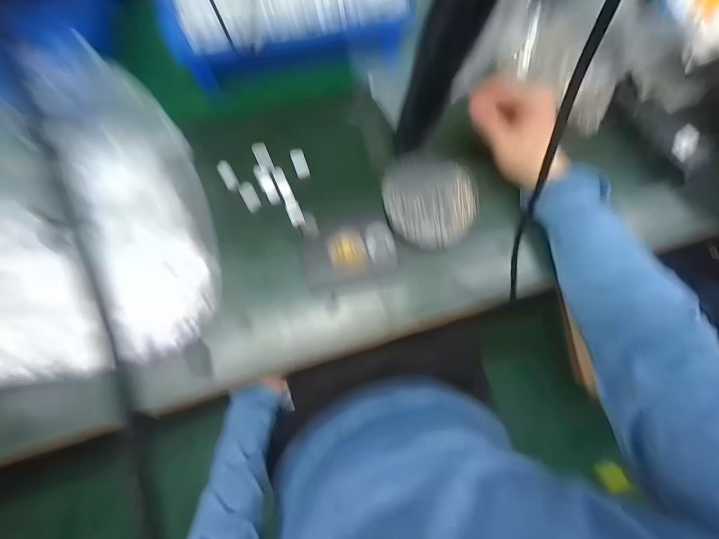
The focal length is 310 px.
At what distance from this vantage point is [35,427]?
1.710 ft

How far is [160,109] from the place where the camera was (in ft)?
1.169

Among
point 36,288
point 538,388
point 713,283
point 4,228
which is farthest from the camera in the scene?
point 713,283

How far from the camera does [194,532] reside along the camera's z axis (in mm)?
348

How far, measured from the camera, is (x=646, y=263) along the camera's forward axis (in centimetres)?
32.6

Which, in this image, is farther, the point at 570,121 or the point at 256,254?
the point at 570,121

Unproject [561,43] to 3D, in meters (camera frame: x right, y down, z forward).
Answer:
(0.256, -0.287, 0.392)

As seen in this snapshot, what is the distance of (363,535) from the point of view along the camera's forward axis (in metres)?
0.252

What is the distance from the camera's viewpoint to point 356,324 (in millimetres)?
352

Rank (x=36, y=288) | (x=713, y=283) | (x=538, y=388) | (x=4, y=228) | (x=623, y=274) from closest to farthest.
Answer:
(x=623, y=274) → (x=4, y=228) → (x=36, y=288) → (x=538, y=388) → (x=713, y=283)

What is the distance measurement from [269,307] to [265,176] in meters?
0.160

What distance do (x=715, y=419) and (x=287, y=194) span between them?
443 mm

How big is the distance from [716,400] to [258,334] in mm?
417

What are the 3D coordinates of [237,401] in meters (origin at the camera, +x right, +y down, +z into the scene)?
(-0.164, 0.178, 0.414)

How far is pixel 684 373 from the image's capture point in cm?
27.3

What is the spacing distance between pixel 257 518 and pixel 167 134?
0.470 m

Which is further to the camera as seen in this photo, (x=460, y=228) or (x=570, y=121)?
(x=570, y=121)

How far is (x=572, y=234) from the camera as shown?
0.347m

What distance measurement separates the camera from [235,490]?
37.5cm

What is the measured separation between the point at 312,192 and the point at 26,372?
19.34 inches

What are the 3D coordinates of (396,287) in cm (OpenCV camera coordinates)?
(4.3, 2.2, 36.2)

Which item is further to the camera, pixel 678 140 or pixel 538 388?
pixel 538 388

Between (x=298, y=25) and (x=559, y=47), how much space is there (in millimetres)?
333
